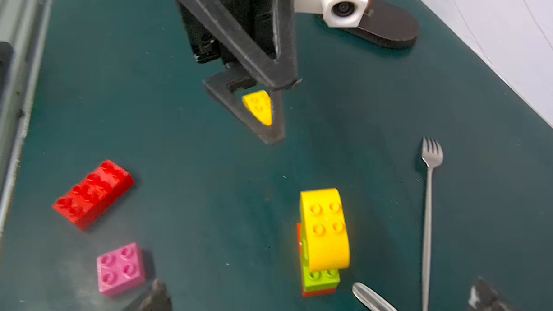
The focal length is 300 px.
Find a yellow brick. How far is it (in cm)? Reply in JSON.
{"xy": [326, 237], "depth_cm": 24.9}
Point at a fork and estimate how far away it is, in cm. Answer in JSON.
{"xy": [431, 150], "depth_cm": 42.3}
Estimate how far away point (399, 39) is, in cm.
56.5
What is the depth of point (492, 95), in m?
0.532
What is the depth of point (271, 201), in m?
0.359
